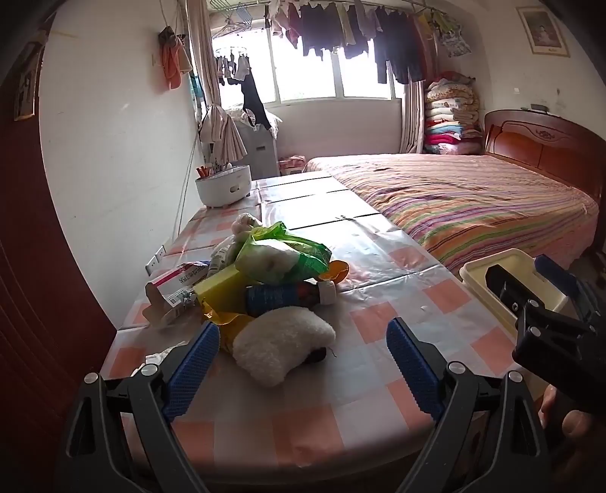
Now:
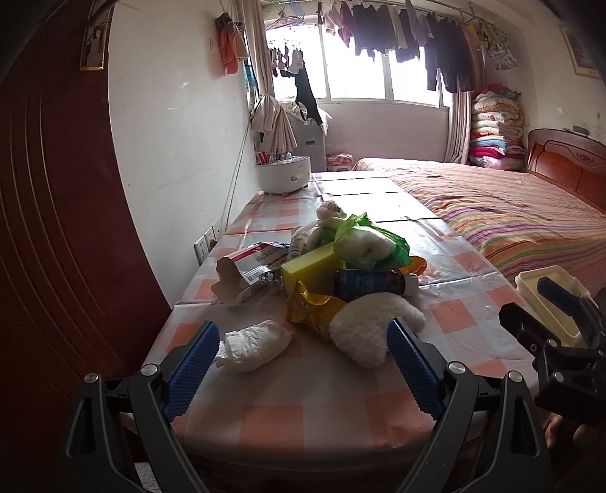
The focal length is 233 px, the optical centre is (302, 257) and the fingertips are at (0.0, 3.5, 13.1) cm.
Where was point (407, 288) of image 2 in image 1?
[323, 297]
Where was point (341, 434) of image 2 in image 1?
[248, 452]
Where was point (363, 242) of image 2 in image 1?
[262, 257]
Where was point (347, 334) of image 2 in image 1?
[244, 353]
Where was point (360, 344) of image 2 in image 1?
[254, 364]
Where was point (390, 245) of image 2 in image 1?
[293, 257]
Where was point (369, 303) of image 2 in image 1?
[269, 320]
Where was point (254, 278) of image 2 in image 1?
[177, 301]
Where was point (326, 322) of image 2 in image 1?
[231, 341]
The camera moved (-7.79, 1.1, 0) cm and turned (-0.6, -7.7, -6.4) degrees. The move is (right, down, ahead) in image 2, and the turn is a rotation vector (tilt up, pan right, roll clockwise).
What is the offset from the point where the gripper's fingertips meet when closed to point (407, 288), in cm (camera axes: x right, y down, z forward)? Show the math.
Match in image 1: (323, 297)
Lens distortion: too large to triangulate
Estimated depth ≈ 27.8 cm
Right of the camera ≈ 13.6 cm
Down from the camera ≈ 4.1 cm
Offset = (right, down, depth) − fingertips = (13.6, 4.1, 27.8) − (0.0, 3.5, 13.1) = (13.6, 0.6, 14.7) cm
If I closed now, would that point be between the fingertips? no
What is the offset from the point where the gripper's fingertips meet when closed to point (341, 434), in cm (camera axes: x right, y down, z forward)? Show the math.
Match in image 1: (248, 452)
Lens distortion: too large to triangulate
Estimated depth ≈ 15.1 cm
Right of the camera ≈ 3.2 cm
Down from the camera ≈ 14.7 cm
Offset = (right, down, depth) − fingertips = (3.2, 14.7, 15.1) − (0.0, 3.5, 13.1) = (3.2, 11.2, 2.0) cm
If I closed now, would that point be between the fingertips? no
